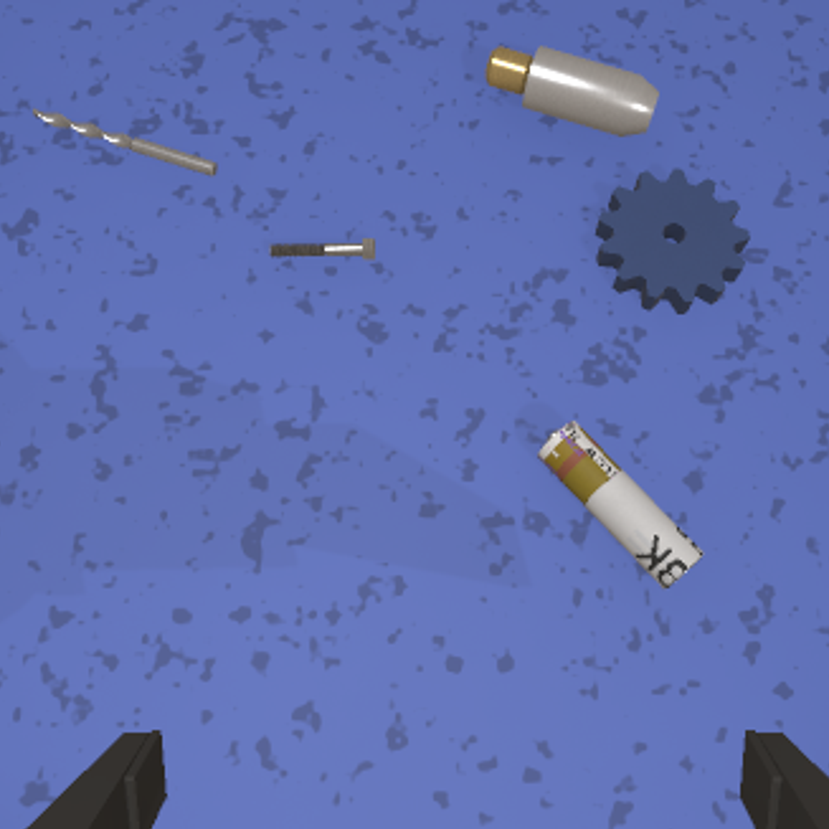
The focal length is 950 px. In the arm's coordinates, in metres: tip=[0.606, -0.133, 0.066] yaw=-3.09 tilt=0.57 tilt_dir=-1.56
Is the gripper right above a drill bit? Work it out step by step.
Drill bit: pixel (130, 143)
Where the gripper would land: (446, 763)
Error right in the picture: about -0.098 m
Error up in the picture: about 0.182 m
Picture right, in the arm's axes = (cos(yaw), sin(yaw)) = (cos(-3.09), sin(-3.09)) = (-0.999, -0.052)
Picture up, in the arm's axes = (-sin(yaw), cos(yaw)) = (0.052, -0.999)
Move = error right * picture right + error up * picture up = -0.098 * (-0.999, -0.052) + 0.182 * (0.052, -0.999) = (0.107, -0.177) m
New position = tip + move = (0.606, -0.133) + (0.107, -0.177) = (0.713, -0.310) m
Distance to move = sqrt(0.107^2 + (-0.177)^2) = 0.207 m
Lined up (within 0.02 m)? 0.207 >= 0.02, so no
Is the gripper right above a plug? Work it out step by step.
Plug: pixel (576, 89)
Where the gripper would land: (446, 763)
Error right in the picture: about 0.039 m
Error up in the picture: about 0.194 m
Picture right, in the arm's axes = (cos(yaw), sin(yaw)) = (cos(-3.09), sin(-3.09)) = (-0.999, -0.052)
Picture up, in the arm's axes = (-sin(yaw), cos(yaw)) = (0.052, -0.999)
Move = error right * picture right + error up * picture up = 0.039 * (-0.999, -0.052) + 0.194 * (0.052, -0.999) = (-0.029, -0.196) m
New position = tip + move = (0.606, -0.133) + (-0.029, -0.196) = (0.577, -0.329) m
Distance to move = sqrt((-0.029)^2 + (-0.196)^2) = 0.198 m
Lined up (within 0.02 m)? 0.198 >= 0.02, so no
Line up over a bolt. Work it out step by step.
Bolt: pixel (325, 249)
Where the gripper would land: (446, 763)
Error right in the picture: about -0.037 m
Error up in the picture: about 0.145 m
Picture right, in the arm's axes = (cos(yaw), sin(yaw)) = (cos(-3.09), sin(-3.09)) = (-0.999, -0.052)
Picture up, in the arm's axes = (-sin(yaw), cos(yaw)) = (0.052, -0.999)
Move = error right * picture right + error up * picture up = -0.037 * (-0.999, -0.052) + 0.145 * (0.052, -0.999) = (0.045, -0.143) m
New position = tip + move = (0.606, -0.133) + (0.045, -0.143) = (0.651, -0.276) m
Distance to move = sqrt(0.045^2 + (-0.143)^2) = 0.150 m
Already lined up (within 0.02 m)? 0.150 >= 0.02, so no
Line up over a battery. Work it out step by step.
Battery: pixel (619, 505)
Where the gripper would land: (446, 763)
Error right in the picture: about 0.045 m
Error up in the picture: about 0.065 m
Picture right, in the arm's axes = (cos(yaw), sin(yaw)) = (cos(-3.09), sin(-3.09)) = (-0.999, -0.052)
Picture up, in the arm's axes = (-sin(yaw), cos(yaw)) = (0.052, -0.999)
Move = error right * picture right + error up * picture up = 0.045 * (-0.999, -0.052) + 0.065 * (0.052, -0.999) = (-0.042, -0.067) m
New position = tip + move = (0.606, -0.133) + (-0.042, -0.067) = (0.564, -0.200) m
Distance to move = sqrt((-0.042)^2 + (-0.067)^2) = 0.079 m
Already lined up (within 0.02 m)? 0.079 >= 0.02, so no
